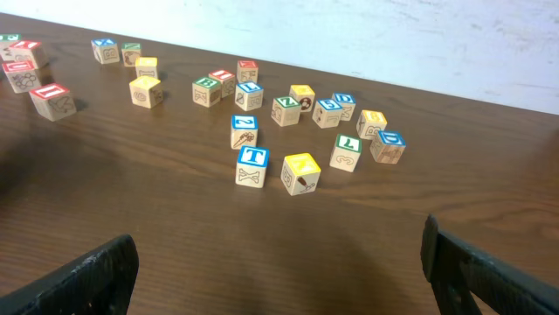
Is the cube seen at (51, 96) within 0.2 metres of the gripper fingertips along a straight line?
no
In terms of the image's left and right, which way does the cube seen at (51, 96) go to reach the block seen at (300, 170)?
right
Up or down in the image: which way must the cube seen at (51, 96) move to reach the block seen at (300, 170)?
down
